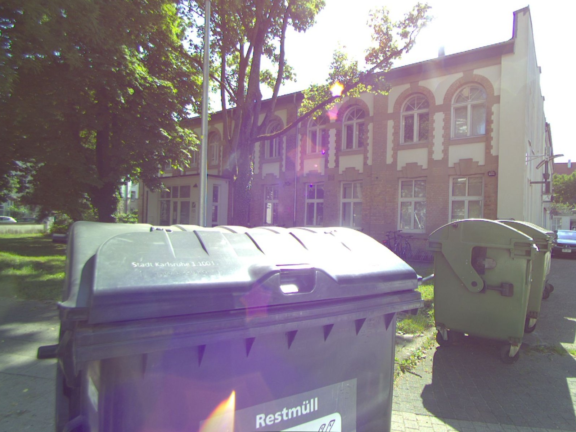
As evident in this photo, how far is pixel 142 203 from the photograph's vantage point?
27543mm

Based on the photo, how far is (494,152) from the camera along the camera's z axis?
12896mm

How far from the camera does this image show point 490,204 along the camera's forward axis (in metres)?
12.9

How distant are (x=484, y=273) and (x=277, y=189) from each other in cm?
1589

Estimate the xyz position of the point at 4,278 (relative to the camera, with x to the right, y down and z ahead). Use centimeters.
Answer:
(-542, 115, 692)

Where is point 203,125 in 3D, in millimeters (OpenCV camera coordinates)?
(-1220, -1253, 5183)

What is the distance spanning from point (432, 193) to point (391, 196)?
5.60ft

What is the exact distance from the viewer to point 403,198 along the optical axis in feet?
49.9

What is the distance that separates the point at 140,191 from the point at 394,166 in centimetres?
2014

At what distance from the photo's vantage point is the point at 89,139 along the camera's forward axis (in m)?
20.4

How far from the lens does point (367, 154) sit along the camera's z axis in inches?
631

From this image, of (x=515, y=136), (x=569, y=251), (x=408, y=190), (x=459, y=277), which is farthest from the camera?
(x=569, y=251)

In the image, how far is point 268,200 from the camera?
20018 mm

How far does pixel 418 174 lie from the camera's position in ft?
48.1

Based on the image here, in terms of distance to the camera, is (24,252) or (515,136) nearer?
(24,252)

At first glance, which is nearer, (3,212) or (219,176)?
(219,176)

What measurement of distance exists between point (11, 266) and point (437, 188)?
13.8 meters

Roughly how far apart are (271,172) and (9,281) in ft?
46.2

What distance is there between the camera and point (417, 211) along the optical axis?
50.2 feet

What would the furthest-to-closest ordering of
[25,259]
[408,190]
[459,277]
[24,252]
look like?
[408,190] > [24,252] > [25,259] > [459,277]

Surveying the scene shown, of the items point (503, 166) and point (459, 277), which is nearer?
point (459, 277)

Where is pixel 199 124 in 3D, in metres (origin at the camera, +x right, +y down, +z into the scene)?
(-1.27, -1.26, 5.13)

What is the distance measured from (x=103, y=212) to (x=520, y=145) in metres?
16.8
